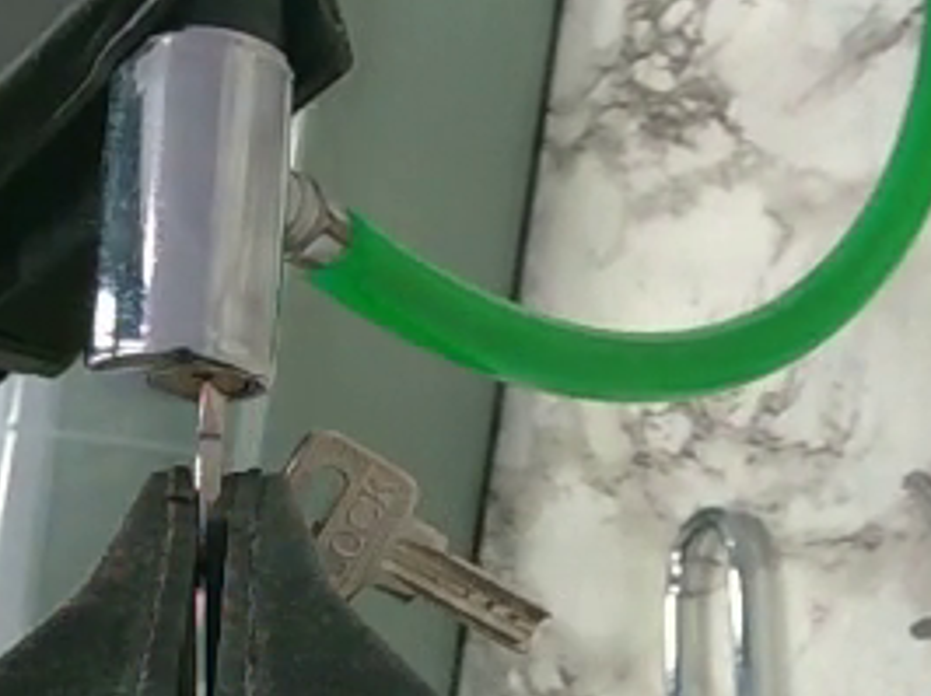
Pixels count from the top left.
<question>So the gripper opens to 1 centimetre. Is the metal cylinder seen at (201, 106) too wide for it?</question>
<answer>yes</answer>
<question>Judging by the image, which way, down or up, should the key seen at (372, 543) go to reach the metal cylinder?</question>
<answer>up</answer>
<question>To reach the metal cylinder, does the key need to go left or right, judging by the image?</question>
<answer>left</answer>
